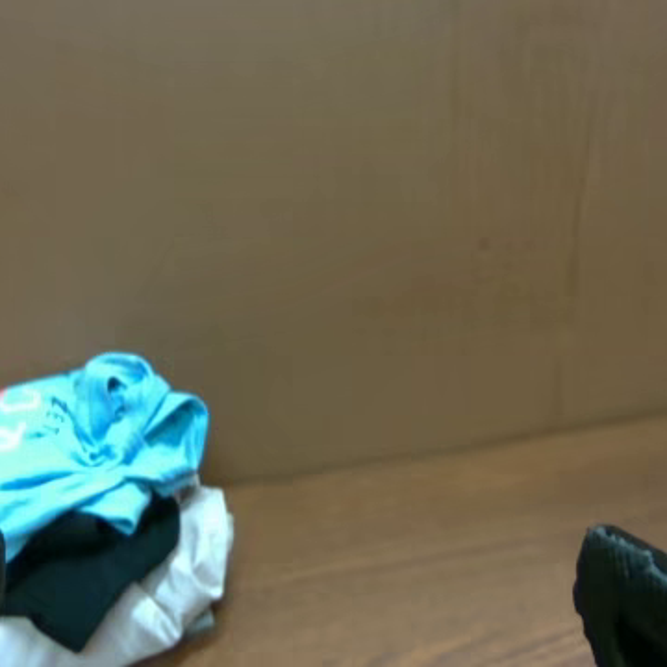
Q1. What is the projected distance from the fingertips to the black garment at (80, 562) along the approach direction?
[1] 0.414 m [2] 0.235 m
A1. 2

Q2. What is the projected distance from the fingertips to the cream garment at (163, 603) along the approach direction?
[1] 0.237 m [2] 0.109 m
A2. 1

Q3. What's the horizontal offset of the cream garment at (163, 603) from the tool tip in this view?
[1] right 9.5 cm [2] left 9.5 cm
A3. 2

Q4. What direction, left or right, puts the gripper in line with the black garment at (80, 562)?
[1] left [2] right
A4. 1

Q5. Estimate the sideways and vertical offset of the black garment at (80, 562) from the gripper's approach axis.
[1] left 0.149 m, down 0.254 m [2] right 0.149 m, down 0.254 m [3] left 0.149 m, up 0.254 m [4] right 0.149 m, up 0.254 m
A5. 1

